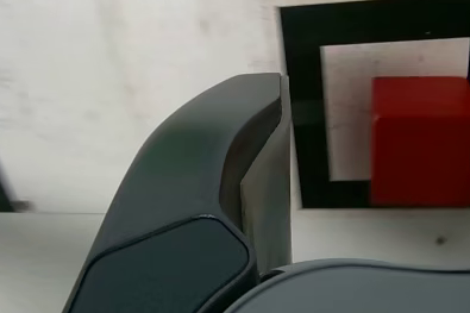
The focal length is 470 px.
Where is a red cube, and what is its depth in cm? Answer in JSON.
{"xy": [431, 119], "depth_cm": 16.9}
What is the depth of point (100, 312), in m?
0.06
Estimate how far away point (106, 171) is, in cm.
25.2
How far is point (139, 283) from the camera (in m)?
0.07
